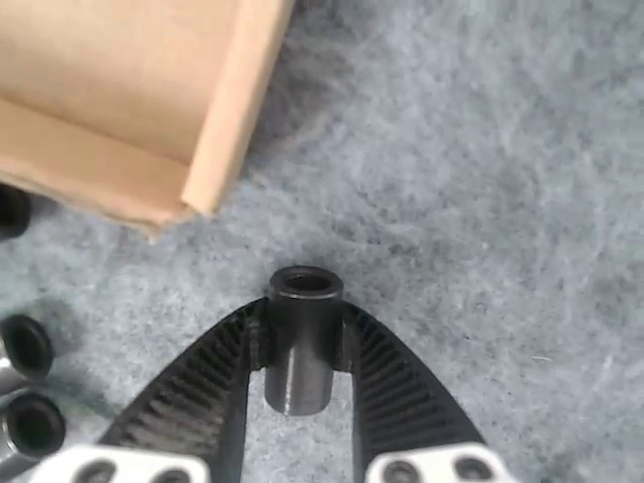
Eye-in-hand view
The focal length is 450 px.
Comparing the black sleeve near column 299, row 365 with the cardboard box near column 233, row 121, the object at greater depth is the black sleeve.
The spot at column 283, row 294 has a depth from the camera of 11 cm.
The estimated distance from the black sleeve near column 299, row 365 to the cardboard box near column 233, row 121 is 7 cm.
